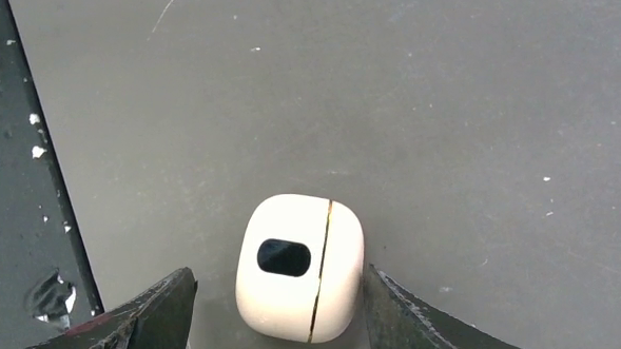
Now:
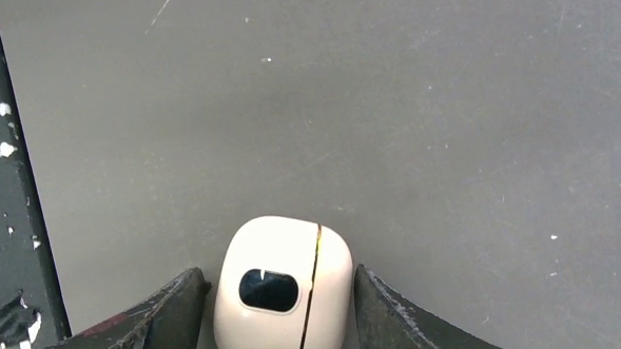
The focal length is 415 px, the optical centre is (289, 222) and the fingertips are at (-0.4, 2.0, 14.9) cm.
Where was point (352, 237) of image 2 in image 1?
[348, 197]
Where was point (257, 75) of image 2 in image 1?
[249, 63]
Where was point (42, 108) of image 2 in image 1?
[65, 114]
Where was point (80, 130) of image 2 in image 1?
[98, 129]
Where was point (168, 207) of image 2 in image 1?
[177, 186]
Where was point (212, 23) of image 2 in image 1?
[205, 24]
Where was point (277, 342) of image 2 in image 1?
[293, 306]
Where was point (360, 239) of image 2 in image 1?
[356, 198]
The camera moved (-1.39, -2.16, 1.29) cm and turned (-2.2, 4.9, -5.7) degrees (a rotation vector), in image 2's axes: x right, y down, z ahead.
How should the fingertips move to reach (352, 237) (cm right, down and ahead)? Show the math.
Same point in image 1: (348, 197)
Lens distortion: small
Corrected for the turn = (348, 197) rotated by (2.2, -4.9, 5.7) degrees = (315, 185)
Parallax in y = 185 - 237 = -52 px
Pixels from centre = 185 - 222 = -37 px
Depth = (focal length * move down - pixels from centre * move ahead) / parallax = (415 * (-2.16) - (-37) * 1.29) / (-52) = (-896.4 - (-47.73)) / (-52) = -848.67 / (-52) = 16.3 cm
Right of the camera = (x - centre x) * depth / focal length = (352 - 289) * 16.3 / 415 = 2.5 cm
Down from the camera = (y - centre y) * depth / focal length = (237 - 222) * 16.3 / 415 = 0.6 cm
From the fingertips = (right, down, depth) - fingertips = (2.5, 0.6, 16.3) - (-0.4, 2.0, 14.9) = (2.9, -1.4, 1.4) cm
Between the fingers? no
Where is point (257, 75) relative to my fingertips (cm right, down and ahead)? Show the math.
Same point in image 1: (249, 63)
Lens distortion: small
Corrected for the turn = (249, 63) rotated by (2.2, -4.9, 5.7) degrees = (229, 38)
Parallax in y = 38 - 75 = -37 px
Pixels from centre = 38 - 222 = -184 px
Depth = (focal length * move down - pixels from centre * move ahead) / parallax = (415 * (-2.16) - (-184) * 1.29) / (-37) = (-896.4 - (-237.36)) / (-37) = -659.04 / (-37) = 17.8 cm
Right of the camera = (x - centre x) * depth / focal length = (257 - 289) * 17.8 / 415 = -1.4 cm
Down from the camera = (y - centre y) * depth / focal length = (75 - 222) * 17.8 / 415 = -6.3 cm
From the fingertips = (right, down, depth) - fingertips = (-1.4, -6.3, 17.8) - (-0.4, 2.0, 14.9) = (-1.0, -8.3, 2.9) cm
Between the fingers? no
